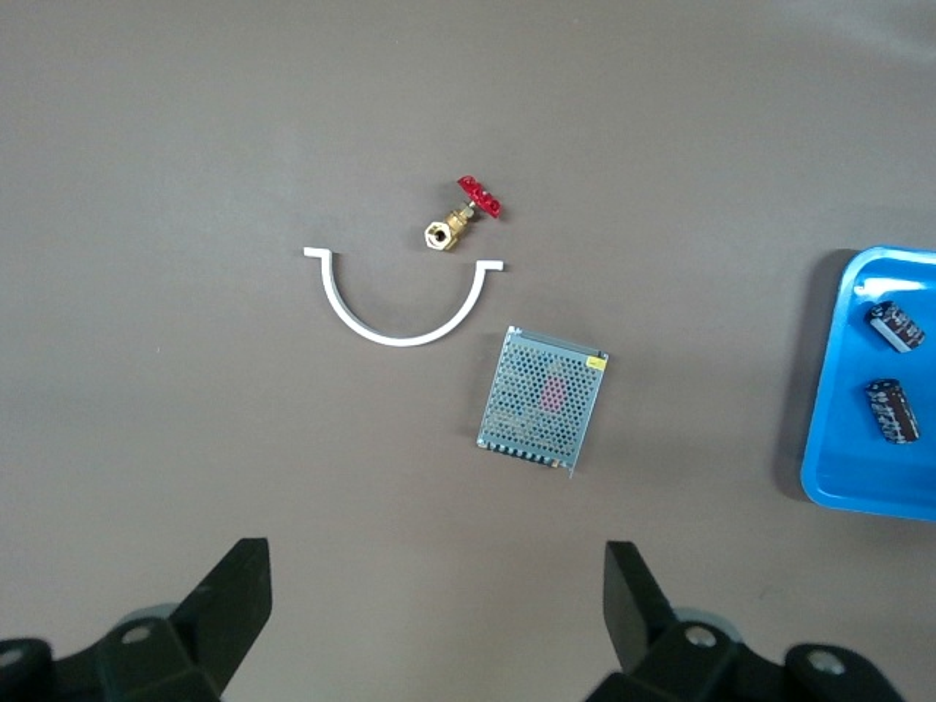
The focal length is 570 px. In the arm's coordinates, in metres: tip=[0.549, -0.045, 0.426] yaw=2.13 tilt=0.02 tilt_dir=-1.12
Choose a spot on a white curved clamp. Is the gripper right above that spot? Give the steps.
White curved clamp: pixel (483, 266)
Going straight down, the gripper lands at: (473, 381)
Gap right in the picture ≈ 0.014 m
Gap up in the picture ≈ 0.116 m
Picture right, in the arm's axes = (cos(yaw), sin(yaw)) = (cos(2.13), sin(2.13)) = (-0.531, 0.848)
Picture up, in the arm's axes = (-sin(yaw), cos(yaw)) = (-0.848, -0.531)
Move = gap right × picture right + gap up × picture up = 0.014 × (-0.531, 0.848) + 0.116 × (-0.848, -0.531) = (-0.106, -0.050) m
New position = tip + move = (0.549, -0.045) + (-0.106, -0.050) = (0.443, -0.095) m
Distance to move = √((-0.106)² + (-0.050)²) = 0.117 m
Lined up (within 0.02 m)? 0.117 ≥ 0.02, so no
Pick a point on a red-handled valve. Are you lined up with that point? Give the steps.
Red-handled valve: pixel (443, 233)
Going straight down, the gripper lands at: (473, 381)
Gap right in the picture ≈ -0.025 m
Gap up in the picture ≈ 0.152 m
Picture right, in the arm's axes = (cos(yaw), sin(yaw)) = (cos(2.13), sin(2.13)) = (-0.531, 0.848)
Picture up, in the arm's axes = (-sin(yaw), cos(yaw)) = (-0.848, -0.531)
Move = gap right × picture right + gap up × picture up = -0.025 × (-0.531, 0.848) + 0.152 × (-0.848, -0.531) = (-0.116, -0.102) m
New position = tip + move = (0.549, -0.045) + (-0.116, -0.102) = (0.433, -0.147) m
Distance to move = √((-0.116)² + (-0.102)²) = 0.154 m
Lined up (within 0.02 m)? 0.154 ≥ 0.02, so no
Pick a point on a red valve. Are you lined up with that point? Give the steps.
Red valve: pixel (483, 198)
Going straight down, the gripper lands at: (473, 381)
Gap right in the picture ≈ 0.015 m
Gap up in the picture ≈ 0.179 m
Picture right, in the arm's axes = (cos(yaw), sin(yaw)) = (cos(2.13), sin(2.13)) = (-0.531, 0.848)
Picture up, in the arm's axes = (-sin(yaw), cos(yaw)) = (-0.848, -0.531)
Move = gap right × picture right + gap up × picture up = 0.015 × (-0.531, 0.848) + 0.179 × (-0.848, -0.531) = (-0.160, -0.082) m
New position = tip + move = (0.549, -0.045) + (-0.160, -0.082) = (0.389, -0.127) m
Distance to move = √((-0.160)² + (-0.082)²) = 0.180 m
Lined up (within 0.02 m)? 0.180 ≥ 0.02, so no
